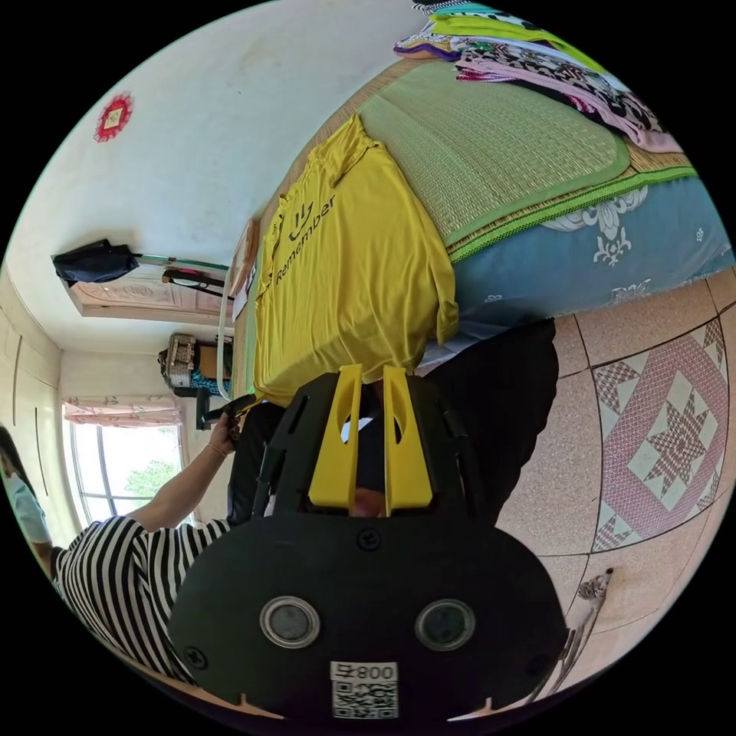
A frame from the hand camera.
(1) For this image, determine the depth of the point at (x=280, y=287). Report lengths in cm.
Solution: 60.2 cm
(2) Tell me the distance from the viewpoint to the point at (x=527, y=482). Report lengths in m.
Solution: 0.579 m
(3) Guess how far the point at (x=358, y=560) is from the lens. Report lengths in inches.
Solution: 1.6 in
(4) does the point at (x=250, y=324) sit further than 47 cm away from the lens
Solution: yes
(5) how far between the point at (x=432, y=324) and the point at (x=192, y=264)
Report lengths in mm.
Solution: 1794 mm
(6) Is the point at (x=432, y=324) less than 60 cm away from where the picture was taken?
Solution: yes
